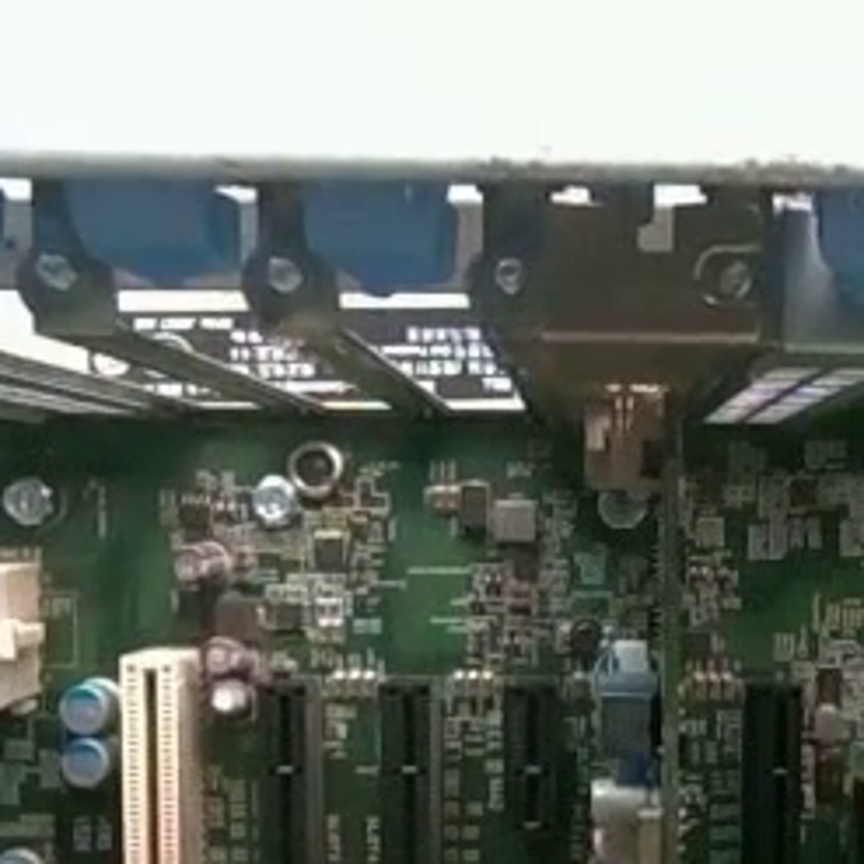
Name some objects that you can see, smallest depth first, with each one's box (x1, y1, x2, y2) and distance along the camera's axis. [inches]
1. blue capacitor: [56, 738, 115, 791], 8.9 in
2. blue capacitor: [56, 675, 119, 738], 8.9 in

